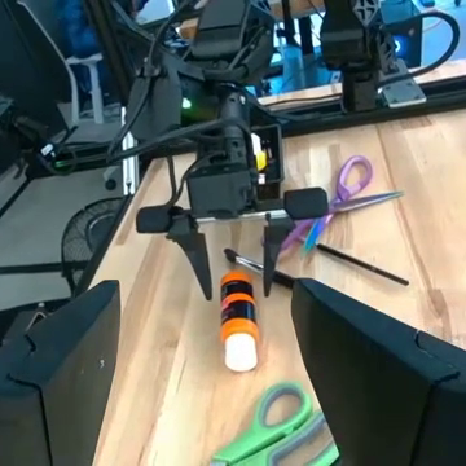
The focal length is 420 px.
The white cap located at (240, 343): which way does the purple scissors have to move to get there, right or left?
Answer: left
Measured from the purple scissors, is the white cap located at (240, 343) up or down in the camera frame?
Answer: down
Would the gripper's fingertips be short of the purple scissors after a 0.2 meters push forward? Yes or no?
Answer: yes
